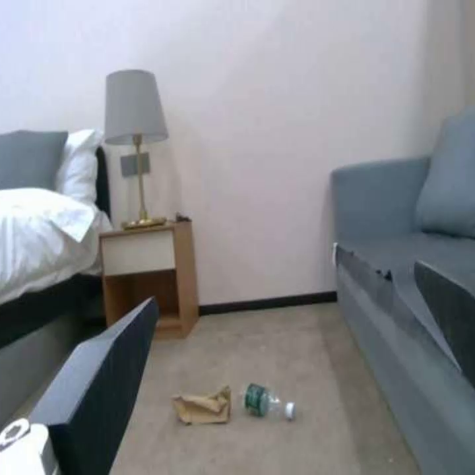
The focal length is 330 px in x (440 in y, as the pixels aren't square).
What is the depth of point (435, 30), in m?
1.730
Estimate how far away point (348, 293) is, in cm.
127.6
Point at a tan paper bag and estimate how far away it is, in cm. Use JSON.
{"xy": [195, 410], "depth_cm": 96.2}
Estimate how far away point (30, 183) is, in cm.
150.3
